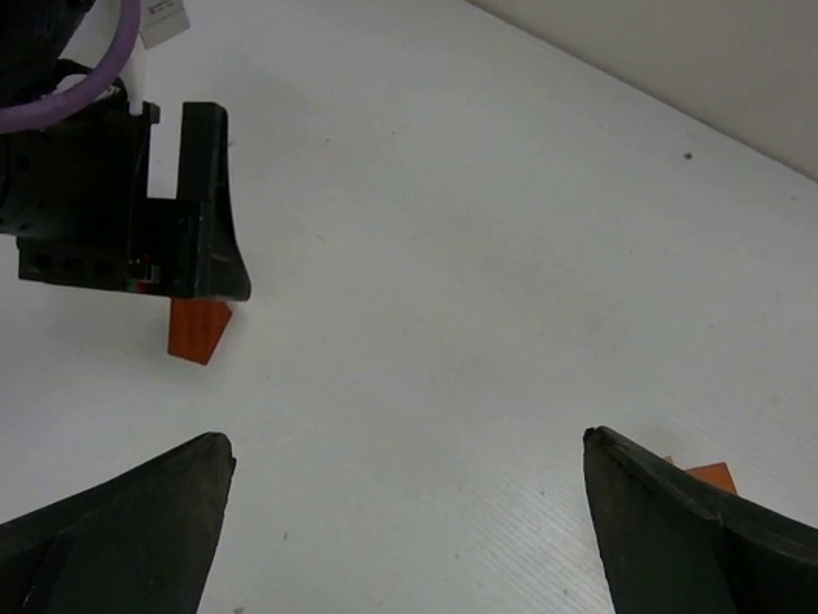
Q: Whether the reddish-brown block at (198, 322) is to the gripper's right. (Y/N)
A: N
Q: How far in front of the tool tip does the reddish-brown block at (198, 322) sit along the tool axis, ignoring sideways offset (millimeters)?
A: 190
